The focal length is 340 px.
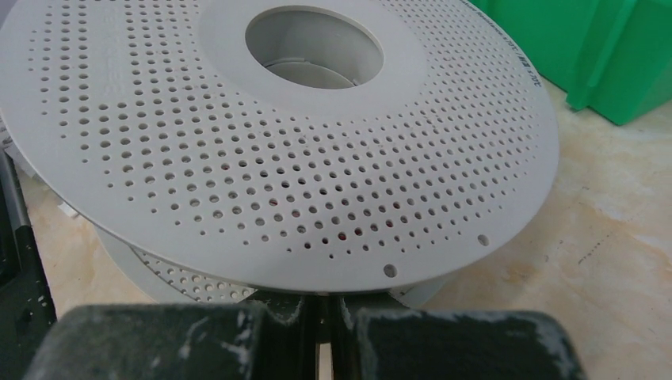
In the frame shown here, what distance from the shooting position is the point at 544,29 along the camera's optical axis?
7.87 inches

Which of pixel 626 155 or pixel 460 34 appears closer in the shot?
pixel 460 34

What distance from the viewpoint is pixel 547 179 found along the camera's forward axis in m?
0.11

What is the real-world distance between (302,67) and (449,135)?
81 mm

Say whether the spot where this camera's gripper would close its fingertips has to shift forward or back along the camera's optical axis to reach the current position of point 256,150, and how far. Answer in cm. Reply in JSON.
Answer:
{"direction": "back", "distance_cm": 4.9}

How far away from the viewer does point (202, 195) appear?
86mm

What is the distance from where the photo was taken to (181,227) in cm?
8.0

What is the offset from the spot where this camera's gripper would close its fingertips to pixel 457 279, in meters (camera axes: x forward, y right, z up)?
(0.021, 0.064, -0.023)

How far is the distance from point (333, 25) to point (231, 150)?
0.295 ft

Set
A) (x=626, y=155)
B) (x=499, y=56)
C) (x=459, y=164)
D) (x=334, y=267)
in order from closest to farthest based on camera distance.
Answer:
(x=334, y=267)
(x=459, y=164)
(x=499, y=56)
(x=626, y=155)

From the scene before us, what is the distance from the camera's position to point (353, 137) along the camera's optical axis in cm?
10.8

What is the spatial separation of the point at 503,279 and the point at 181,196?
0.491 ft

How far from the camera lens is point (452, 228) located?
0.311 feet

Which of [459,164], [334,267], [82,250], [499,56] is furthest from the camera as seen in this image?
[82,250]

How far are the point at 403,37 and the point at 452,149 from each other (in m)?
0.06

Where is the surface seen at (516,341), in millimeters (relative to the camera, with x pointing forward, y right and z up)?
(31, 16, -14)

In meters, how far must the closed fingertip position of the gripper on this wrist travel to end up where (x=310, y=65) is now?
0.08

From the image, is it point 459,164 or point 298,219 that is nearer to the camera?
point 298,219

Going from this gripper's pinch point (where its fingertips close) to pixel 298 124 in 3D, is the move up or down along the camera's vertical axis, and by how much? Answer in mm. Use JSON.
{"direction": "up", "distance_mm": 42}

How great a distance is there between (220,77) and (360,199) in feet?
0.20

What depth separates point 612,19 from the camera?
0.15 metres

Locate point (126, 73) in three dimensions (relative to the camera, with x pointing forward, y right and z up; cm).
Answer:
(10.4, -6.4, 3.7)

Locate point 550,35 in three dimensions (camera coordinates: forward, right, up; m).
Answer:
(0.198, 0.125, 0.092)

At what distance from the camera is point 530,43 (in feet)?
0.71

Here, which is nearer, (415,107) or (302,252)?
(302,252)

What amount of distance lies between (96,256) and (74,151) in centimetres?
19.0

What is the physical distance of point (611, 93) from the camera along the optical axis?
18.3 centimetres
